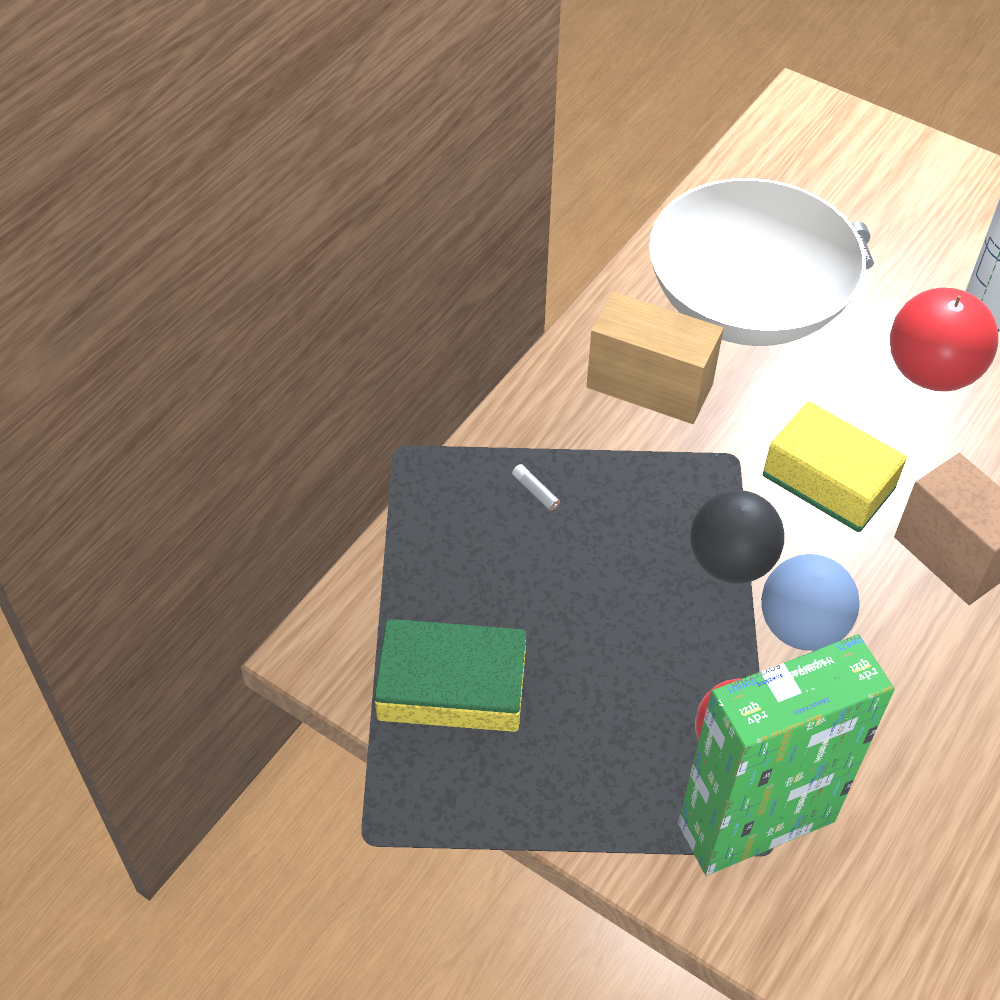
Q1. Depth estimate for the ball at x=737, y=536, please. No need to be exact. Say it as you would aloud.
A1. one hundred four centimetres

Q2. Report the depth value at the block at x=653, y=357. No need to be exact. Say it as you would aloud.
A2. one hundred fourteen centimetres

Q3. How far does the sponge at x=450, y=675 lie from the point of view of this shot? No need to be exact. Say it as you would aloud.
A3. one hundred centimetres

